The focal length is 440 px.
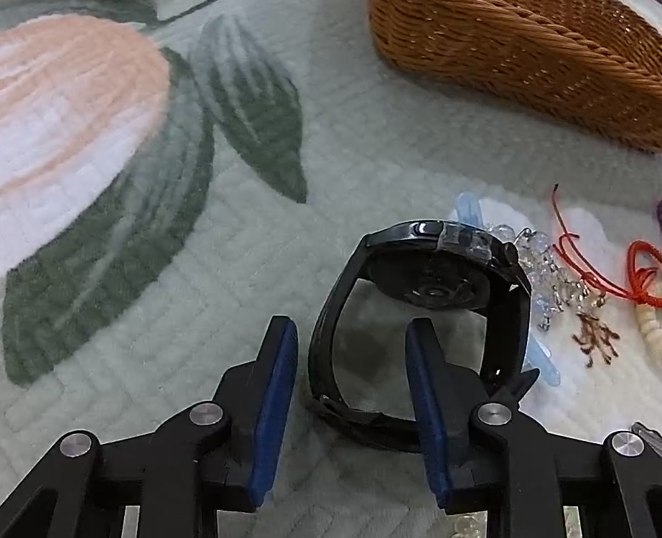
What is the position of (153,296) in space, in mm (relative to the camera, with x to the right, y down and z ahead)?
(-56, 10, 132)

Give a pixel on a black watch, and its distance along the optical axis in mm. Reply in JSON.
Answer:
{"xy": [429, 291], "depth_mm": 134}

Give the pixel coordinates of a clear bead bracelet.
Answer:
[551,276]

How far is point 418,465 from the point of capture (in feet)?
0.403

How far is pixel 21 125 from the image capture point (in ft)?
0.493

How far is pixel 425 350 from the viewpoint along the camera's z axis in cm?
10.2

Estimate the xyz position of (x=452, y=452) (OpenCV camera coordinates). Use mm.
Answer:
(21, 33, 72)

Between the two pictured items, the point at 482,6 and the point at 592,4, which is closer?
the point at 482,6

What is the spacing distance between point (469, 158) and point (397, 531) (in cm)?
16.5

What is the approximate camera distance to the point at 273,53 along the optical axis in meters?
0.210

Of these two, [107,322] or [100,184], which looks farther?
[100,184]

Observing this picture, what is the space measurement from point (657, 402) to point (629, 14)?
1.165ft

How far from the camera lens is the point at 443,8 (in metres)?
0.169

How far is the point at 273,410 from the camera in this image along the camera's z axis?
8.7 centimetres

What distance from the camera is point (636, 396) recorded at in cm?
15.1

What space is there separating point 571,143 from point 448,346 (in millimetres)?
171

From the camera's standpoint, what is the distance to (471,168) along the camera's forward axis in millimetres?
198

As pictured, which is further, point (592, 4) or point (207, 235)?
point (592, 4)

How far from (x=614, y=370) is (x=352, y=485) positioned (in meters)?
0.119
